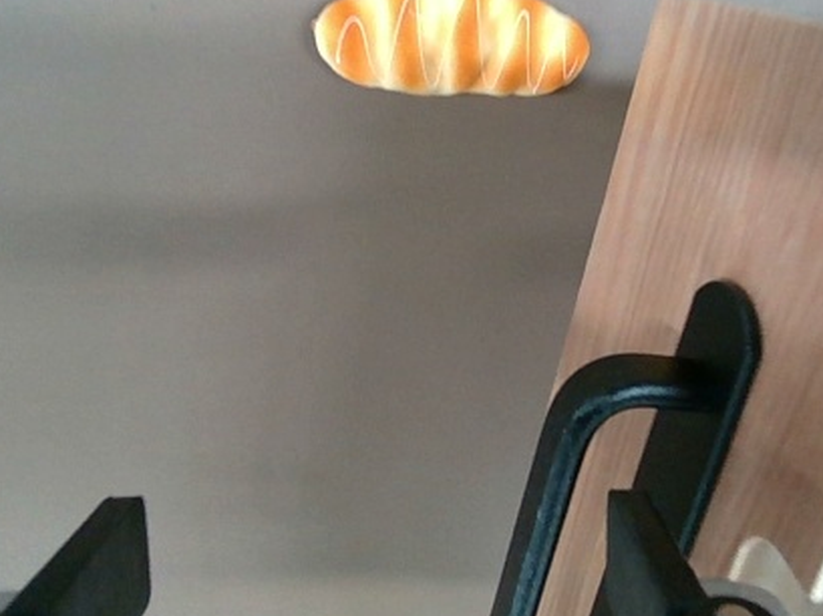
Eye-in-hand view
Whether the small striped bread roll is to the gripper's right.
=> yes
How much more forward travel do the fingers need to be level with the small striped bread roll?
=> 21.8 centimetres
